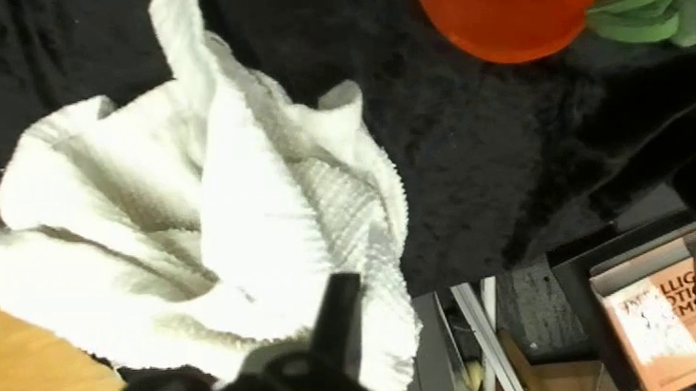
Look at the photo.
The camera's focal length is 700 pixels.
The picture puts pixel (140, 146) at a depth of three hundred seven millimetres.
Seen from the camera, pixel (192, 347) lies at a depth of three hundred three millimetres.
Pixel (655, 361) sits nine hundred forty-five millimetres from the camera.
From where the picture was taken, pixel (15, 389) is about four hundred twelve millimetres away.
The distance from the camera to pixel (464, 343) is one thousand five hundred twenty-eight millimetres.
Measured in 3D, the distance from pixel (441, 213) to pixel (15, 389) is two hundred fifty-nine millimetres.
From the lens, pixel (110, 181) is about three hundred eleven millimetres away.
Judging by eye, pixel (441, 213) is three hundred fifty-nine millimetres from the camera.
